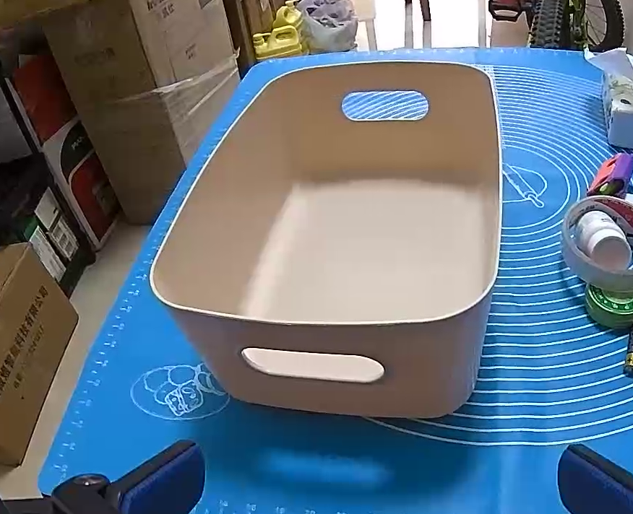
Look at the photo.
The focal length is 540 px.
(1) What is the distance between the camera and the green round tin seen at (616, 304)?
Solution: 0.344 metres
(2) So which is further, the point at (223, 241) or the white bottle seen at (605, 241)?
Solution: The point at (223, 241)
(3) Is the point at (223, 43) farther from the camera than the point at (621, 390)? Write 1 for yes and 0 for no.
Solution: 1
(4) Which is nearest the camera out of the point at (118, 8) and the point at (99, 242)?
Solution: The point at (118, 8)
